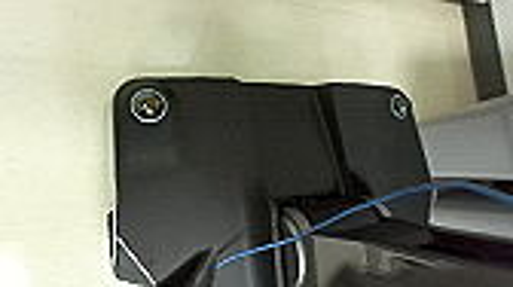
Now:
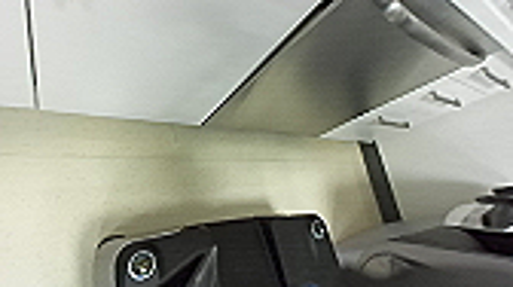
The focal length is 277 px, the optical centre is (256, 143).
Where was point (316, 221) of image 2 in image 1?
[396, 96]
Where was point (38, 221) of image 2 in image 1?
[59, 72]
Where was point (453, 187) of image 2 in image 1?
out of view
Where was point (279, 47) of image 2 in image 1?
out of view
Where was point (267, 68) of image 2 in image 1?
out of view
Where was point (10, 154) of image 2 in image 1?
out of view
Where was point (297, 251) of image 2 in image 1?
[366, 129]
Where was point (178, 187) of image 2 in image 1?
[218, 53]
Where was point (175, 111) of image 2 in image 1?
out of view
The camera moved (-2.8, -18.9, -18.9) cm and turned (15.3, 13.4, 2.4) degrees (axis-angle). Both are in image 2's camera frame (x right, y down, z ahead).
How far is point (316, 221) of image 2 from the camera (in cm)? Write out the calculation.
Match in image 1: (396, 96)
Lens distortion: small
With the camera's turn undone = (396, 96) rotated by (-15.3, -13.4, -2.4) degrees = (320, 168)
Shift in y = 168 − 221 = -53 px
Pixels from centre = 168 − 143 = 25 px
Depth = (focal length × move down − pixels from centre × move ahead) ÷ shift = (277 × (-18.9) − 25 × (-18.9)) ÷ (-53) = (-5235.3 − (-472.5)) ÷ (-53) = -4762.8 ÷ (-53) = 89.9 cm
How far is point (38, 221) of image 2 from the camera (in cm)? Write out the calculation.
Match in image 1: (59, 72)
Lens distortion: small
With the camera's turn undone = (59, 72) rotated by (-15.3, -13.4, -2.4) degrees = (-53, 152)
Shift in x = -53 − 38 = -91 px
Pixels from centre = -53 − 256 = -309 px
Depth = (focal length × move right − pixels from centre × move ahead) ÷ shift = (277 × (-2.8) − (-309) × (-18.9)) ÷ (-91) = (-775.6 − 5840.1) ÷ (-91) = -6615.7 ÷ (-91) = 72.7 cm
